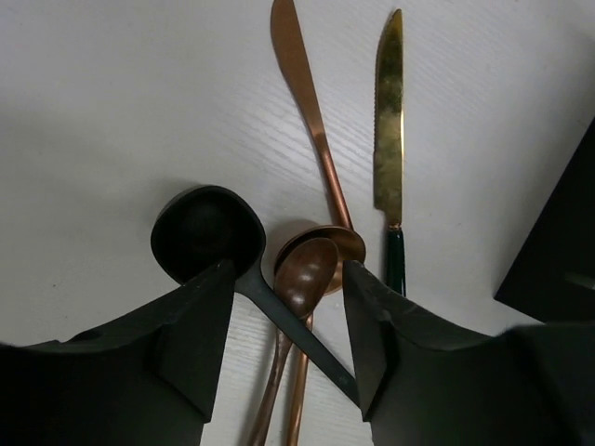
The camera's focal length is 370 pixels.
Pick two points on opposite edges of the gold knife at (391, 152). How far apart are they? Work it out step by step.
Real size ≈ 1.8 cm
Edge pixels: (373, 153), (403, 152)
Size in the image = sqrt((403 - 373)^2 + (153 - 152)^2) = 30 px
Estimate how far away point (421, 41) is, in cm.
19.5
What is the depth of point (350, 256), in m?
0.190
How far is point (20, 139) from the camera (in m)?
0.150
